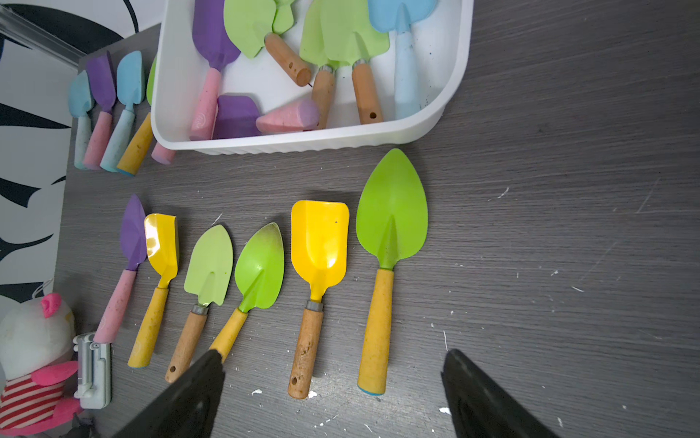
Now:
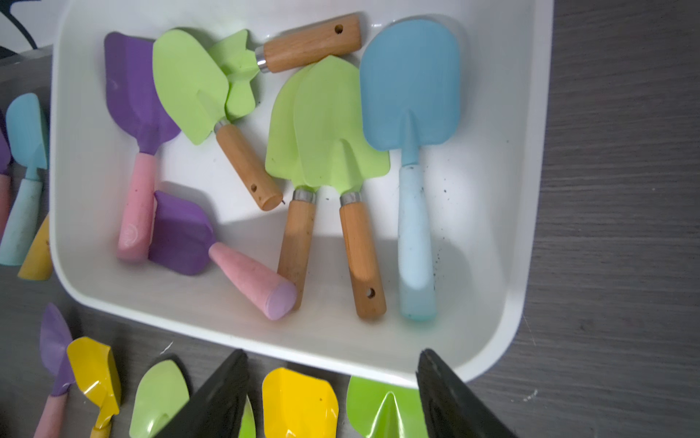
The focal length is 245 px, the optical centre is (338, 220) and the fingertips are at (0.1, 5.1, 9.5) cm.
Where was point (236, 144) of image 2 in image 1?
[279, 43]
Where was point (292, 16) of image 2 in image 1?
out of view
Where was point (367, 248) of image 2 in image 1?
[370, 90]
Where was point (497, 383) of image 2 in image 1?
[476, 188]
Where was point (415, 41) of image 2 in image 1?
out of view
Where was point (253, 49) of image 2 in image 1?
out of view
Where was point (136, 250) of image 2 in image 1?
[203, 132]
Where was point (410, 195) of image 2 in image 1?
[402, 49]
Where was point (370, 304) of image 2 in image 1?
[372, 120]
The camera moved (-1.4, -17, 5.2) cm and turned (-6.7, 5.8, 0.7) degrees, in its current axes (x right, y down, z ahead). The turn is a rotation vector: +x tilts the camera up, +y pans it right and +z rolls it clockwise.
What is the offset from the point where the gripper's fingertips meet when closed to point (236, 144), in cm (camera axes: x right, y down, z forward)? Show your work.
Same point in image 1: (279, 43)
Lens distortion: small, but non-square pixels can throw off triangulation
Depth: about 20.9 cm
Right of the camera: about -8.6 cm
Down from the camera: about -6.1 cm
Offset = (right, down, depth) - fingertips = (-8.6, -6.1, 20.9) - (0.1, 5.1, 9.5) = (-8.7, -11.2, 11.4) cm
Would the fingertips close on that exact spot? no
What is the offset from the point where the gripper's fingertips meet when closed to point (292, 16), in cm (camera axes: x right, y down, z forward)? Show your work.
Same point in image 1: out of view, so can't triangulate
Depth: about 19.9 cm
Right of the camera: about -3.6 cm
Down from the camera: about -15.5 cm
Offset = (right, down, depth) - fingertips = (-3.6, -15.5, 19.9) - (0.1, 5.1, 9.5) = (-3.7, -20.6, 10.4) cm
Would the fingertips close on that exact spot? no
